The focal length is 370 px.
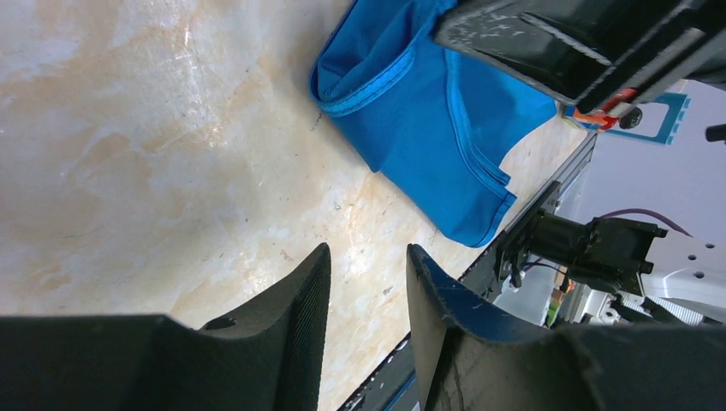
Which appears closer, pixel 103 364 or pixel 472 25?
pixel 103 364

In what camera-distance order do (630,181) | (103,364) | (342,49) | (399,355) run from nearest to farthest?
(103,364), (342,49), (399,355), (630,181)

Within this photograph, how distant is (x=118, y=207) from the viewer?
4.82 inches

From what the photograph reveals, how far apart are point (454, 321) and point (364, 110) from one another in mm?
116

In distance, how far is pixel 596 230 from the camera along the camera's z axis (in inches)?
18.08

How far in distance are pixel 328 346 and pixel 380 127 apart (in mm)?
152

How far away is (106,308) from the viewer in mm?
131

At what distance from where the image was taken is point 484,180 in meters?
0.315

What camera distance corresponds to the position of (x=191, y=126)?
0.131 meters

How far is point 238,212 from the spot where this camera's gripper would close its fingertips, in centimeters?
5.9

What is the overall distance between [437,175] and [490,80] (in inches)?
3.25

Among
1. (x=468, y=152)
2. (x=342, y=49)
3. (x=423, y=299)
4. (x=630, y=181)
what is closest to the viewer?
(x=423, y=299)

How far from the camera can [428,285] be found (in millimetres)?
99

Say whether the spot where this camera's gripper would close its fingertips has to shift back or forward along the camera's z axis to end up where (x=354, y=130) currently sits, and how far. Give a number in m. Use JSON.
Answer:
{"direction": "forward", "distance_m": 0.024}

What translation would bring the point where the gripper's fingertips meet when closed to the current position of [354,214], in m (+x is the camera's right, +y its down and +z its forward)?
(-0.008, -0.014, 0.072)

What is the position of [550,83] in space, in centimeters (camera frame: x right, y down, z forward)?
(8.7, -5.8, 17.5)

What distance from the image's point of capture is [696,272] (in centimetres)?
37.7

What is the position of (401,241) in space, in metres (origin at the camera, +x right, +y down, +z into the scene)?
(0.024, 0.026, 0.276)

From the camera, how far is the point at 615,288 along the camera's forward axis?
16.78 inches

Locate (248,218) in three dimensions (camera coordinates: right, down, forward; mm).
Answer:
(-53, 6, 164)

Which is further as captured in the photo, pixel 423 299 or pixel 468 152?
pixel 468 152

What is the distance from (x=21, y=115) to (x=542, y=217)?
0.528 metres

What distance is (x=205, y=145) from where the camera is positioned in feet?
0.452

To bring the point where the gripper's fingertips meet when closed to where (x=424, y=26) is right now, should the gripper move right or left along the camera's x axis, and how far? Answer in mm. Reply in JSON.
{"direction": "right", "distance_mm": 25}

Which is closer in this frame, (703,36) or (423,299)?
(423,299)

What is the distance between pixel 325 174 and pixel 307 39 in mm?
65
